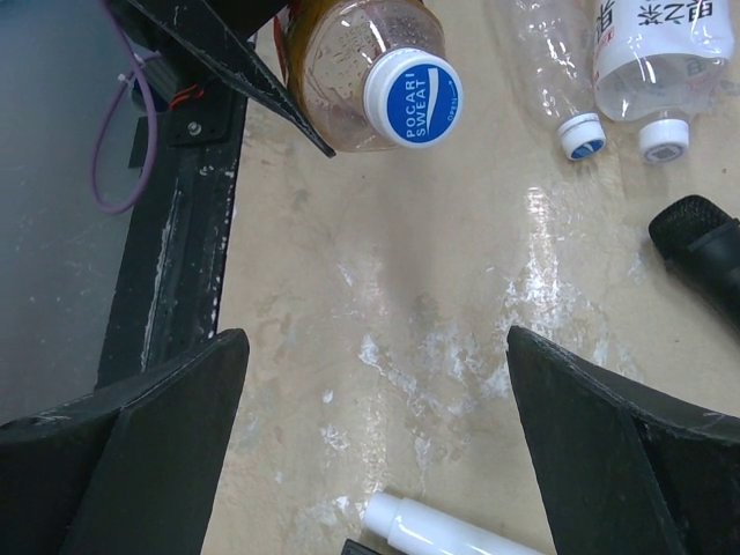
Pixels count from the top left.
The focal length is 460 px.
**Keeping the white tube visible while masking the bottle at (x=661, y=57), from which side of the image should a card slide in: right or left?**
right

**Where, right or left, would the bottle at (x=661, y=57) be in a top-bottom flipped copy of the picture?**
right

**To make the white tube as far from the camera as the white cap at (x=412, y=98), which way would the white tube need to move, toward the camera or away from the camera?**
toward the camera

